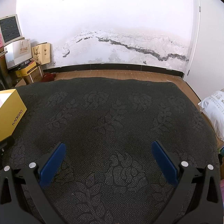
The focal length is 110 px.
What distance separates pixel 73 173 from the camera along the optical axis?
0.660 feet

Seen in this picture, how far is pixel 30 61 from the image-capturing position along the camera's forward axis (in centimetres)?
105.3

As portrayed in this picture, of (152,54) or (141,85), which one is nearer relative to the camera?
(141,85)

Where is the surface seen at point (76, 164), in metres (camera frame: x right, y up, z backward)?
(-0.083, -0.124, -0.218)

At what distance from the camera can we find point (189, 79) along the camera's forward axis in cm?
133.2

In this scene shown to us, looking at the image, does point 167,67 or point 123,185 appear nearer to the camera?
point 123,185

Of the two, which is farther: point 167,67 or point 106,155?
point 167,67

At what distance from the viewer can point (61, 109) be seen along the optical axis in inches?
13.49

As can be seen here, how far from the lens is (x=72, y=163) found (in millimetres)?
218

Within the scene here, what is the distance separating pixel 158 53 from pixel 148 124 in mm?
1524

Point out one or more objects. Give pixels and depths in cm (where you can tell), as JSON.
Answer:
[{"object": "cracked white wall", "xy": [126, 43], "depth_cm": 127.2}, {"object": "bare cloth", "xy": [108, 112], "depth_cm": 33.6}, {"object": "door", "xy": [220, 43]}]

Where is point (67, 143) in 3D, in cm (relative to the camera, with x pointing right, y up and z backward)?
(-11.9, -8.4, -25.4)

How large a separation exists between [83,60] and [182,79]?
172.2 centimetres

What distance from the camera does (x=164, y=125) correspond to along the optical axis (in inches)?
11.78

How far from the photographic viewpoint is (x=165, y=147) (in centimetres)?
24.8

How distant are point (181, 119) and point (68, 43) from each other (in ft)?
5.44

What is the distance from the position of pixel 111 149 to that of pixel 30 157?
232mm

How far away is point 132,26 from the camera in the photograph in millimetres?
1082
